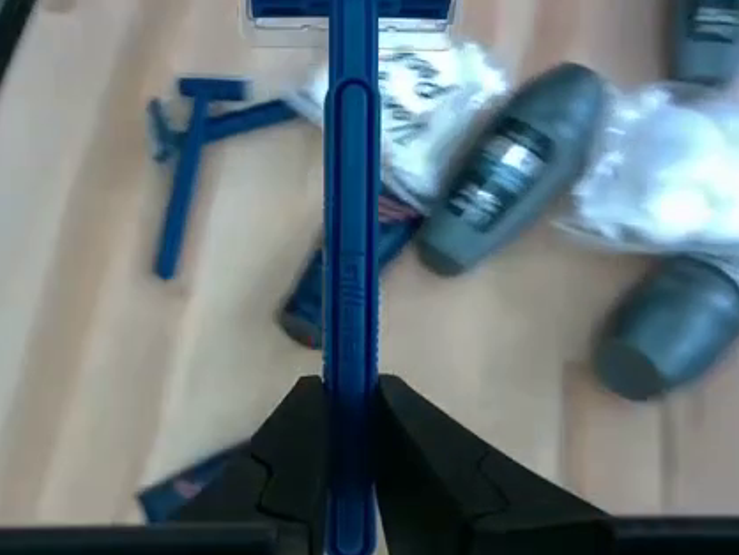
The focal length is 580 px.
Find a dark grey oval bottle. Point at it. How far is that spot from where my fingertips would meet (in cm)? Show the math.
Where the fingertips would meet: pixel (360, 409), depth ≈ 10.9 cm
Dark grey oval bottle: pixel (506, 165), depth ≈ 25.6 cm
Forward = object depth − fingertip depth = 25.6 − 10.9 = 14.7 cm
Right of the fingertips ≈ 7.9 cm
Down from the fingertips ≈ -8.4 cm
Total distance = √(forward² + right² + down²) = √(14.7² + 7.9² + (-8.4)²) = 18.7 cm
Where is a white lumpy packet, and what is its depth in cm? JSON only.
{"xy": [697, 181], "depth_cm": 24.7}
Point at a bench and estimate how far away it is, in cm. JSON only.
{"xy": [27, 352], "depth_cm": 27.6}
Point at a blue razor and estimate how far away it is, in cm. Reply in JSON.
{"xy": [347, 262], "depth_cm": 9.9}
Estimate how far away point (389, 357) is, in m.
0.267
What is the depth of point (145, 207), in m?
0.298
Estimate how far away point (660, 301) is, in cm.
23.1
